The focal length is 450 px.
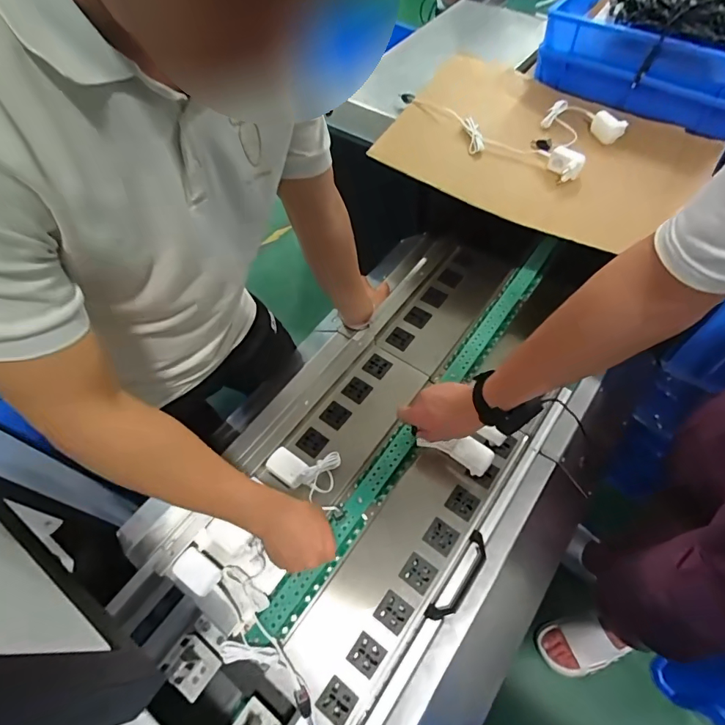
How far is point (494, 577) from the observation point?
63.6 centimetres

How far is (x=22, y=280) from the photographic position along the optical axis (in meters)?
0.33

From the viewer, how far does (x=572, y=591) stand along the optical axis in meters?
1.12

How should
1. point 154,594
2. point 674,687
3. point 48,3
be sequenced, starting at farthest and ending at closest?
point 674,687 → point 154,594 → point 48,3

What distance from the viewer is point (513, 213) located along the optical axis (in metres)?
0.76

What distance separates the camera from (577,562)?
1061 millimetres

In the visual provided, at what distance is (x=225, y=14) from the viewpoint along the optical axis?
33.9 centimetres

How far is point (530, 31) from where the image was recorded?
3.413ft

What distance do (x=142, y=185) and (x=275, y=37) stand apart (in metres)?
0.17

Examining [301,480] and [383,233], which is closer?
[301,480]

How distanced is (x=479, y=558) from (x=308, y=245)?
526 mm

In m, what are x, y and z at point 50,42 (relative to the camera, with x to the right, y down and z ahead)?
(-0.193, -0.200, 0.290)

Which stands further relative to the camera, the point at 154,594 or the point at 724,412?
the point at 154,594

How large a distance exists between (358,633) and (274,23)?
680 mm

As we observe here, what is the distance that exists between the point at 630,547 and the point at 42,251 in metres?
1.30

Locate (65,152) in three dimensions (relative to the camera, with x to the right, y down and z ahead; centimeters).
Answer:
(-20.9, -14.9, 32.7)

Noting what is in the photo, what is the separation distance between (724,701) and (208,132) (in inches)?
53.28

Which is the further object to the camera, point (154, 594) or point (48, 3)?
point (154, 594)

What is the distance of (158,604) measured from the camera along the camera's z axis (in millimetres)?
660

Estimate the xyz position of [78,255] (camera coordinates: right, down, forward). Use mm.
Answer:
(-226, -85, 369)

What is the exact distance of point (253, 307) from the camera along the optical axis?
31.76 inches

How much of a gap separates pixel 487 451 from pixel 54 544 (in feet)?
2.06

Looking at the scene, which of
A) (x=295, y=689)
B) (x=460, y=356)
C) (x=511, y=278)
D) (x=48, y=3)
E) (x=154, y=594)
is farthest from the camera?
(x=511, y=278)
